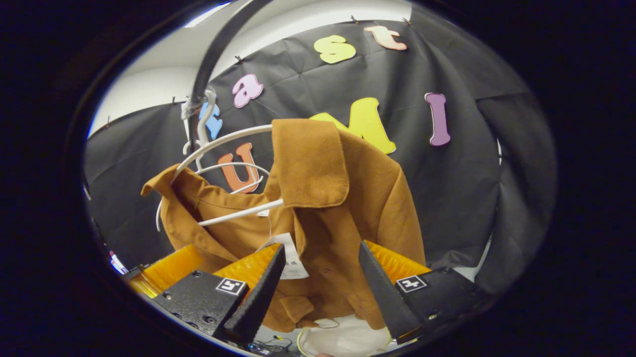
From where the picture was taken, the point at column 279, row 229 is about 171 millimetres away.
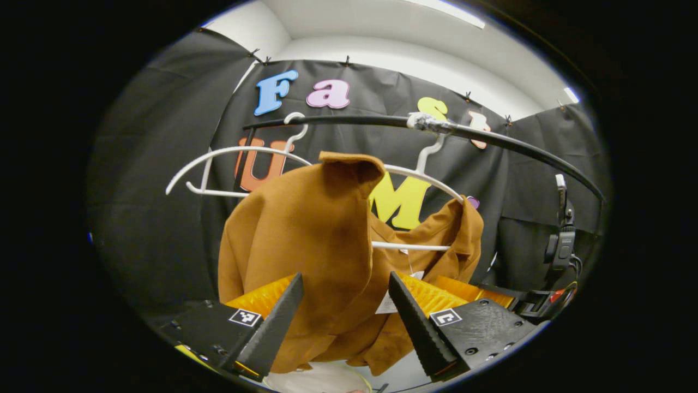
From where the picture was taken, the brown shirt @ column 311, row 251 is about 125 millimetres away.
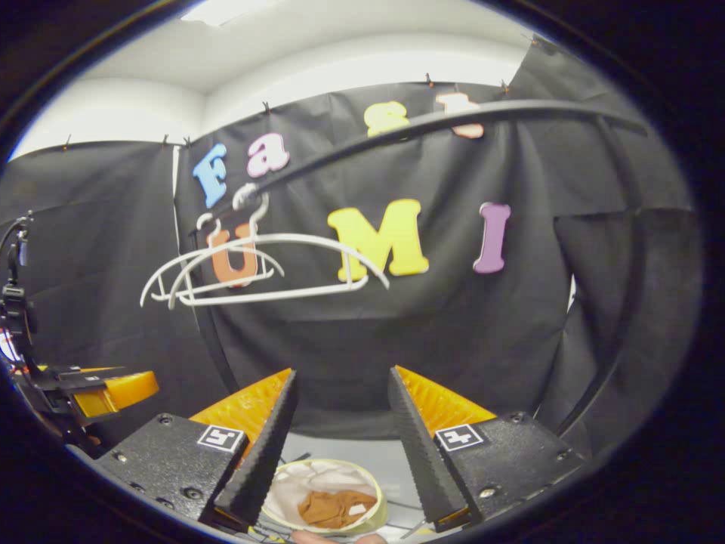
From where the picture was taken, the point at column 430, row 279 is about 903 millimetres away.
